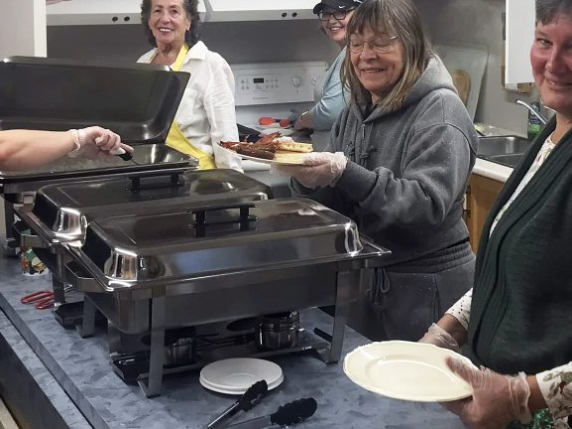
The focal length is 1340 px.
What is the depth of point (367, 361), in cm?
240.4
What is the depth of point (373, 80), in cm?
307.1
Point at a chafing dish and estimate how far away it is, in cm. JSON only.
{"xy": [217, 270], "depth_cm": 250.6}
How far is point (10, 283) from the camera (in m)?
3.226
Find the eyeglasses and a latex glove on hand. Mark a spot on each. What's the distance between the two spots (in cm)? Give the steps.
Eyeglasses: pixel (374, 45), depth ≈ 303.9 cm
Latex glove on hand: pixel (317, 169), depth ≈ 292.5 cm
Gap in the image plane ≈ 31.3 cm
Depth gap = 303.9 - 292.5 = 11.4 cm
Total distance = √(gap in the image plane² + depth gap²) = √(31.3² + 11.4²) = 33.3 cm
